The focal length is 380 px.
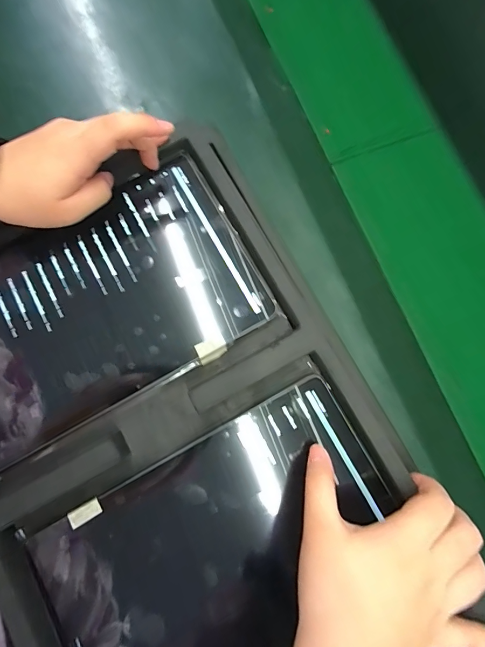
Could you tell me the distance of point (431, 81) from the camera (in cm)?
74.8

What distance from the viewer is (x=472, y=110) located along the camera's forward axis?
0.737m

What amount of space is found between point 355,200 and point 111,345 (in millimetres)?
302

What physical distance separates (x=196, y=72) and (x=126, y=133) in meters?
0.212

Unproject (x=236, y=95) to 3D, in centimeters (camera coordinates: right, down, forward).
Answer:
(-0.8, -24.5, 38.4)

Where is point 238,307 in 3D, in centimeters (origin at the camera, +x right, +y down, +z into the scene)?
(-0.6, -1.5, 31.2)

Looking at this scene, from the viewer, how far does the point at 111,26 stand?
397mm

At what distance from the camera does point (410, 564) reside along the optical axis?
0.249 metres

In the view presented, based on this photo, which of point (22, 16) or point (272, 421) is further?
point (22, 16)

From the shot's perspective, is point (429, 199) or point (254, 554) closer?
point (254, 554)

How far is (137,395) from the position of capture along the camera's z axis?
0.998 ft

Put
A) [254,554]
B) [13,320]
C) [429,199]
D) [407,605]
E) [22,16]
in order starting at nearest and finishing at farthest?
[407,605] → [13,320] → [254,554] → [429,199] → [22,16]

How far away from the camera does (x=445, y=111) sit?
2.469ft

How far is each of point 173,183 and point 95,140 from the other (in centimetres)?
9.7

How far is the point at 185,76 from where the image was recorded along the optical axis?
381 mm

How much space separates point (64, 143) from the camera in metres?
0.234

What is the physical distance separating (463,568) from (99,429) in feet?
0.847

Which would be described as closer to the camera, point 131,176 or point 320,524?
point 320,524

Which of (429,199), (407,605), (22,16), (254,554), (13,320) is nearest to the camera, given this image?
(407,605)

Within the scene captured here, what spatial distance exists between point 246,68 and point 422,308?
0.328 metres

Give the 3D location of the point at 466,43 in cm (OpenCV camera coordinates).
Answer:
(40.4, -51.6, 68.4)

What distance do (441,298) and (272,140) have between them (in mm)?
253

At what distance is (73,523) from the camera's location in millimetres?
289
